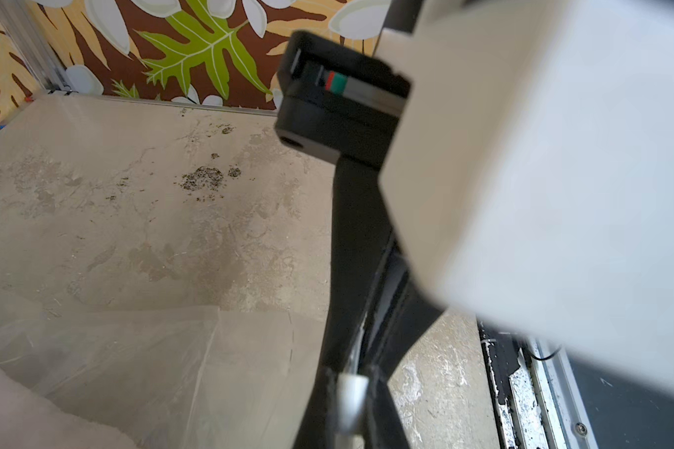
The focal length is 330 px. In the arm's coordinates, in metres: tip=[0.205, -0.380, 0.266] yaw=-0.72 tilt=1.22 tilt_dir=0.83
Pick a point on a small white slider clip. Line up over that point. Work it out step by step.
Small white slider clip: pixel (351, 397)
Spot straight below the gripper: (353, 387)
Error right in the image ≈ -0.001 m
Error up in the image ≈ -0.005 m
Image right, in the arm's axes = (cos(yaw), sin(yaw)) = (cos(-0.72), sin(-0.72)) = (0.752, -0.659)
Image up, in the arm's axes = (-sin(yaw), cos(yaw)) = (0.659, 0.752)
Move = error right × image right + error up × image up = -0.001 × (0.752, -0.659) + (-0.005) × (0.659, 0.752) = (-0.004, -0.003) m
New position = tip + move = (0.205, -0.380) + (-0.004, -0.003) = (0.201, -0.383) m
Length of the move = √((-0.004)² + (-0.003)²) = 0.005 m
Lined up to begin with (within 0.02 m)? 0.005 < 0.02, so yes
